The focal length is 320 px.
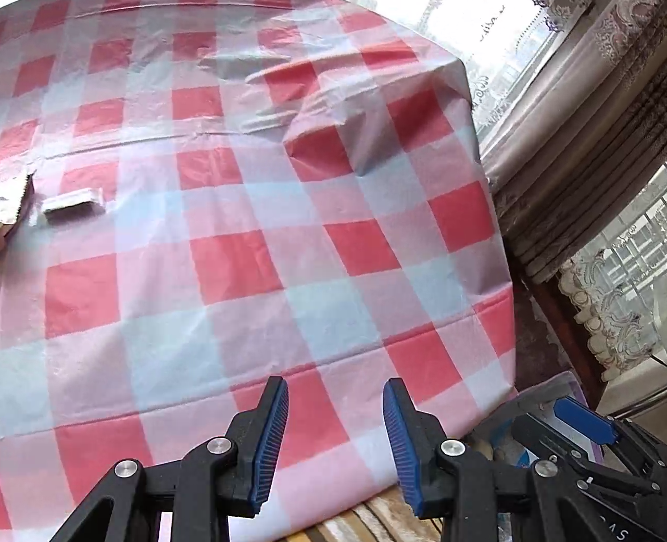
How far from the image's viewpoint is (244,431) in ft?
0.266

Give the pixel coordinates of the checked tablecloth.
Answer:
[214, 235]

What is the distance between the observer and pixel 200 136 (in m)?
0.286

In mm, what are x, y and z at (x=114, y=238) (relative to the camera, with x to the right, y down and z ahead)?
(-158, -27, 194)

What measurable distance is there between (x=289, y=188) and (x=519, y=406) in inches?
18.46

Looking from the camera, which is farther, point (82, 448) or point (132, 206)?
point (132, 206)

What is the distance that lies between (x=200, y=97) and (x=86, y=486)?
37.3cm

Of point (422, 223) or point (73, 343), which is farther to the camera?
point (422, 223)

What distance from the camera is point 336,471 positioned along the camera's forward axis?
159mm

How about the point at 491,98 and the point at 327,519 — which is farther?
the point at 491,98

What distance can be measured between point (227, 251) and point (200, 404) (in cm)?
11.1

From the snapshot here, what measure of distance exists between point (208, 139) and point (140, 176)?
0.082 meters

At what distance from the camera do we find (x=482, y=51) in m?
0.659

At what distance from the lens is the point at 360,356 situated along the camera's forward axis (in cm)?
21.5

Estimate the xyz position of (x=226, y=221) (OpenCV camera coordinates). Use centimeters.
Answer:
(-8.3, -4.0, 24.0)

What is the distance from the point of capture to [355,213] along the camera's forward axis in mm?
301

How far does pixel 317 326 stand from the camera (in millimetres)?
217

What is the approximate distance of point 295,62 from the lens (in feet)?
1.069
